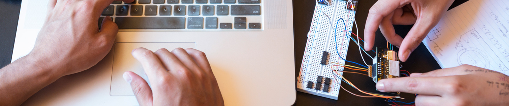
Is the spot at column 487, row 86 set back farther from the camera than the spot at column 167, row 18? (Y/N)
N
i need the depth for the electronic component at pixel column 385, row 65
Roughly is fine.
378 mm
Camera distance of the black keyboard key at pixel column 150, row 22? Roughly is fine.
392 mm
What's the z-distance of the spot at column 17, row 70 from the camera? Roughly is fine.
337 mm
